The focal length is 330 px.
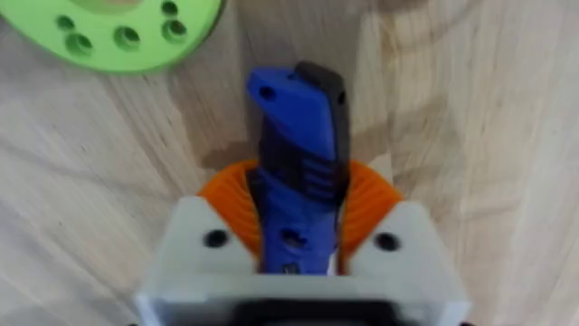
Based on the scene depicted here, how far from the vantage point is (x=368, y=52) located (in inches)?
6.60

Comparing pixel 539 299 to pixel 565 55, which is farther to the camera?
pixel 539 299

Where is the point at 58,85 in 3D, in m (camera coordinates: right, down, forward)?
(-0.115, -0.036, 0.161)

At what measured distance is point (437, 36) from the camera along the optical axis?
0.546 feet

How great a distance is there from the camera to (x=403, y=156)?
0.683 ft

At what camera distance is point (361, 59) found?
0.169 metres

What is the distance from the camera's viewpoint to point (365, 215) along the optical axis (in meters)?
0.159

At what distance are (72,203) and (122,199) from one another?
30mm

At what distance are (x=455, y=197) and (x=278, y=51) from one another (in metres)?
0.163

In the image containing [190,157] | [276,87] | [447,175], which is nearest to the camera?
[276,87]

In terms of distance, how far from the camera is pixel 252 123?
0.184 metres

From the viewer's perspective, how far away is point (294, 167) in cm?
17.7

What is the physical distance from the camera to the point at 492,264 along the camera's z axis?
0.287 meters

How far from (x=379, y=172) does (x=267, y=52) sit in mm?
105

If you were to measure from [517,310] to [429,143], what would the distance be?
0.257m

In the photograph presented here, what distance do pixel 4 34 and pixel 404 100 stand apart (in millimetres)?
196

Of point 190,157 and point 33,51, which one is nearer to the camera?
point 33,51

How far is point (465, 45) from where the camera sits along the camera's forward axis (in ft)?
0.560

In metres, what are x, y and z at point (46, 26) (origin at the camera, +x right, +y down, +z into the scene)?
(-0.096, -0.051, 0.128)

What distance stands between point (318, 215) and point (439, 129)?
0.295 ft

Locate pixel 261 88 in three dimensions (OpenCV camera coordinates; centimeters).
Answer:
(-1.6, -3.5, 16.6)

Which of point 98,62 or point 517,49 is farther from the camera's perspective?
point 517,49

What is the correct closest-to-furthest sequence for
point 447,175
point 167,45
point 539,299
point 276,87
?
point 167,45 < point 276,87 < point 447,175 < point 539,299
